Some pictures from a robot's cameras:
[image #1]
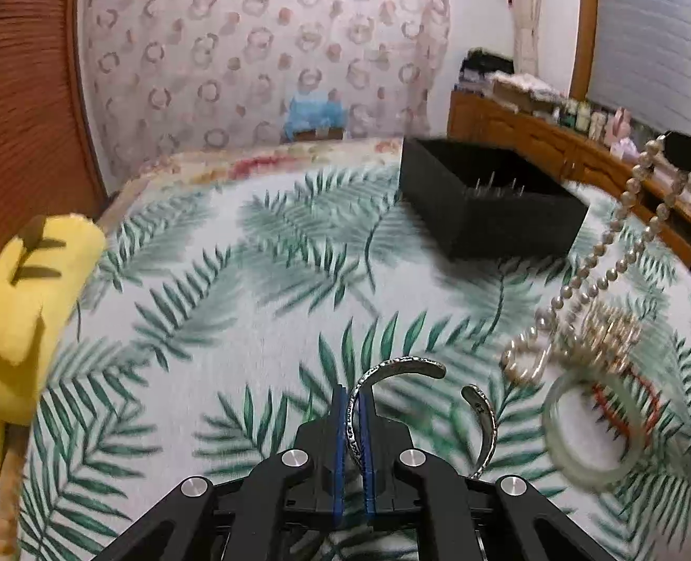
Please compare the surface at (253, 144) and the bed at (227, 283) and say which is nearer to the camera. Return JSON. {"answer": "bed at (227, 283)"}
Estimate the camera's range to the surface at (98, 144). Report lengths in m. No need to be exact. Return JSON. {"answer_m": 1.5}
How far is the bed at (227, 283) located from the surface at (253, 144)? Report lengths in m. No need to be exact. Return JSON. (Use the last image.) {"answer_m": 2.0}
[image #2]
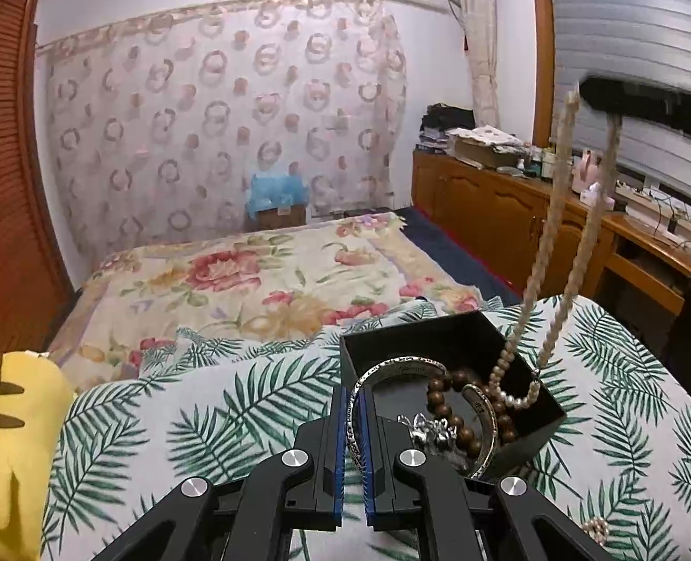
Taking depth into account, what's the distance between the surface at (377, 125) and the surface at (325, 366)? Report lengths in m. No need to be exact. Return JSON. {"answer_m": 2.0}
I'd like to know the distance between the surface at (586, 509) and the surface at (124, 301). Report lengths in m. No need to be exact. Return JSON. {"answer_m": 1.1}
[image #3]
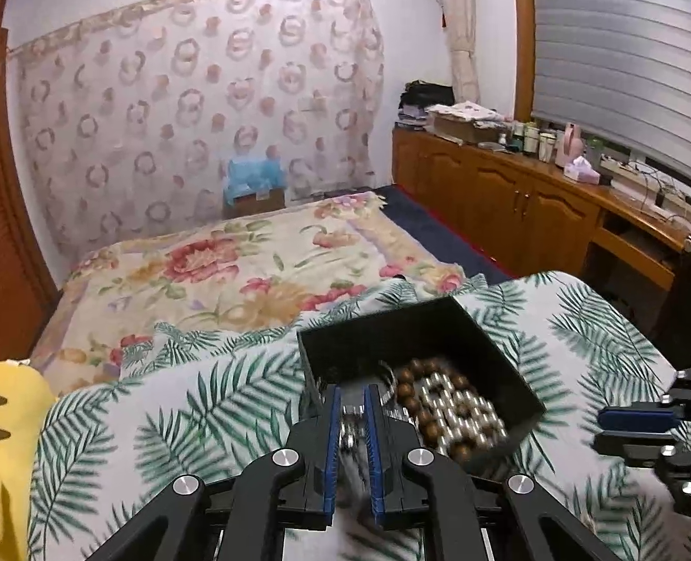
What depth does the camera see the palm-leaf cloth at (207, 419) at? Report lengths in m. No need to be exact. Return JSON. {"answer_m": 0.2}
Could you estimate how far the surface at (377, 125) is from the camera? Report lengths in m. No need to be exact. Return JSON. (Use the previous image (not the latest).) {"answer_m": 2.0}
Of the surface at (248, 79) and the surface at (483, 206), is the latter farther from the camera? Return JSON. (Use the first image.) {"answer": false}
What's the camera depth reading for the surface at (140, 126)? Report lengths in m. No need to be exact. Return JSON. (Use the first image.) {"answer_m": 1.6}
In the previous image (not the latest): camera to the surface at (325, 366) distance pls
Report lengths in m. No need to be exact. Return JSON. {"answer_m": 0.3}
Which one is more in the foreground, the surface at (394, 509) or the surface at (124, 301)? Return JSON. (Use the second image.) {"answer": "surface at (394, 509)"}
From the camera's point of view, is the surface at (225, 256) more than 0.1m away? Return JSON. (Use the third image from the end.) {"answer": true}
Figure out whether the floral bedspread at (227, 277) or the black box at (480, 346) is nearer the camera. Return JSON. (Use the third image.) {"answer": "black box"}
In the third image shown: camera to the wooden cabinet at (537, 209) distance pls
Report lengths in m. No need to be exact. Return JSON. {"answer_m": 1.2}
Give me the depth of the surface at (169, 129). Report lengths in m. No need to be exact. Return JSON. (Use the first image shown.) {"answer_m": 1.7}
